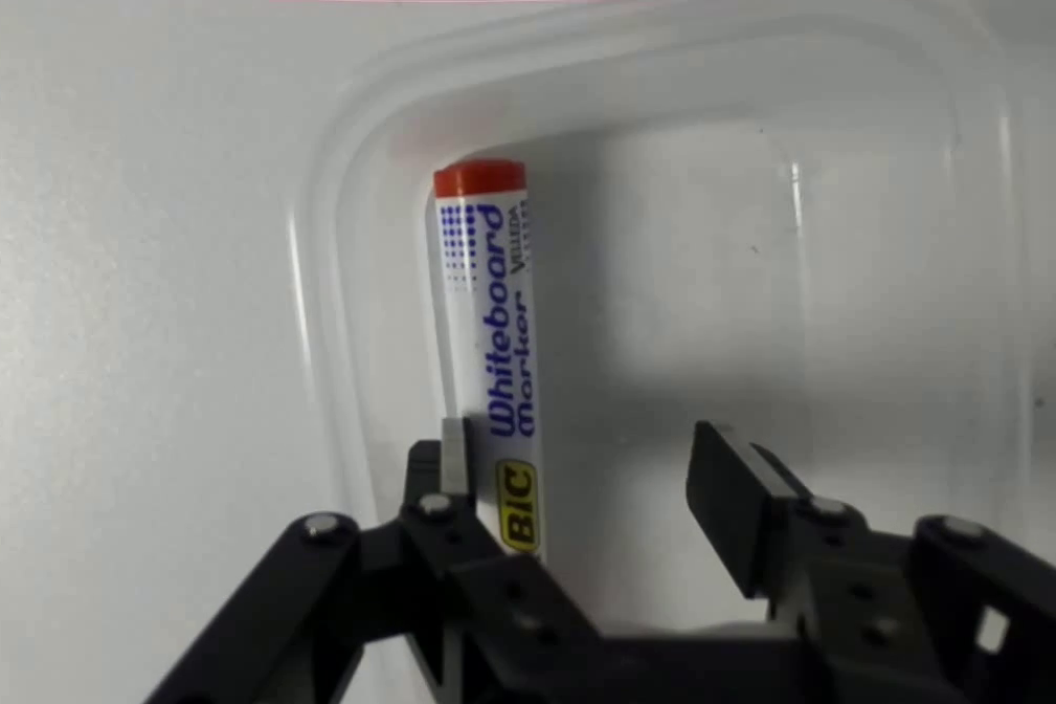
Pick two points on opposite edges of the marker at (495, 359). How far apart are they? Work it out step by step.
Real size ≈ 1.8 cm
Edge pixels: (452, 362), (535, 357)
Size in pixels = √((535 - 452)² + (362 - 357)²) = 83 px
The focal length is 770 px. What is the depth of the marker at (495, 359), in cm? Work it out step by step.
Distance = focal length × real size / size in pixels = 770 × 1.8 / 83 = 16.7 cm
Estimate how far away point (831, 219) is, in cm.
17.4
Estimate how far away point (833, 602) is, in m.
0.094
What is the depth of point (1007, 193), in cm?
17.2
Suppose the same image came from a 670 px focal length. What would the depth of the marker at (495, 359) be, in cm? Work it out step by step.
Distance = focal length × real size / size in pixels = 670 × 1.8 / 83 = 14.5 cm
